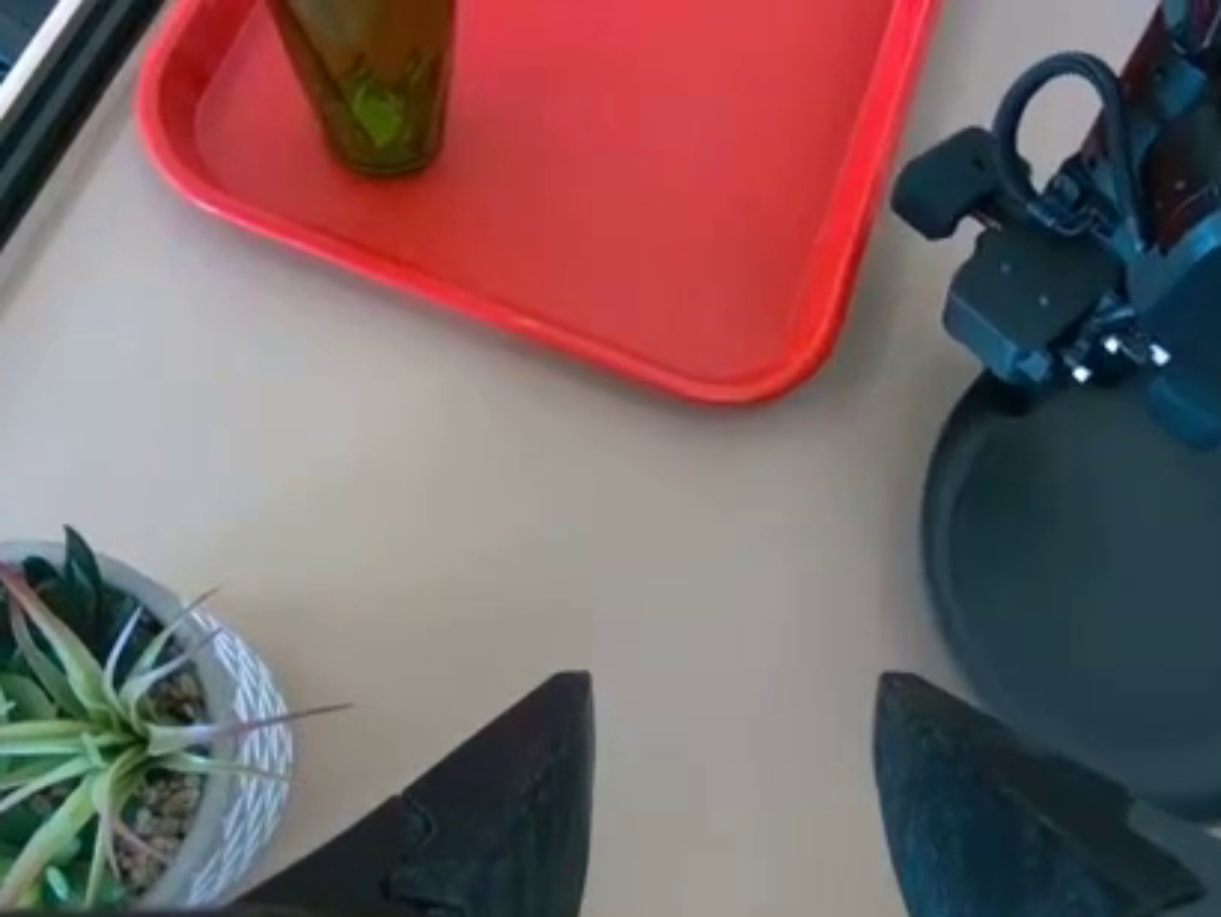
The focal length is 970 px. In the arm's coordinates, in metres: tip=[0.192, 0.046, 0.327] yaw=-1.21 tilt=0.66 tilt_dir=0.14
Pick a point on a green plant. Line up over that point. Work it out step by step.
Green plant: at (87, 739)
Spot straight below the gripper: (549, 811)
Offset right in the image: about -0.132 m
Offset up in the image: about 0.011 m
Image right, in the arm's axes = (cos(yaw), sin(yaw)) = (cos(-1.21), sin(-1.21)) = (0.353, -0.936)
Image up, in the arm's axes = (-sin(yaw), cos(yaw)) = (0.936, 0.353)
Move = offset right * image right + offset up * image up = -0.132 * (0.353, -0.936) + 0.011 * (0.936, 0.353) = (-0.036, 0.127) m
Goal = tip + move = (0.192, 0.046) + (-0.036, 0.127) = (0.156, 0.173) m
Distance to move = sqrt((-0.036)^2 + 0.127^2) = 0.132 m
Lined up to begin with (within 0.02 m)? 0.132 >= 0.02, so no
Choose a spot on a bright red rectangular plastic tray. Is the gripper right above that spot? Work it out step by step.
Bright red rectangular plastic tray: at (635, 209)
Spot straight below the gripper: (549, 811)
Offset right in the image: about 0.035 m
Offset up in the image: about 0.300 m
Image right, in the arm's axes = (cos(yaw), sin(yaw)) = (cos(-1.21), sin(-1.21)) = (0.353, -0.936)
Image up, in the arm's axes = (-sin(yaw), cos(yaw)) = (0.936, 0.353)
Move = offset right * image right + offset up * image up = 0.035 * (0.353, -0.936) + 0.300 * (0.936, 0.353) = (0.293, 0.073) m
Goal = tip + move = (0.192, 0.046) + (0.293, 0.073) = (0.485, 0.119) m
Distance to move = sqrt(0.293^2 + 0.073^2) = 0.302 m
Lined up (within 0.02 m)? 0.302 >= 0.02, so no
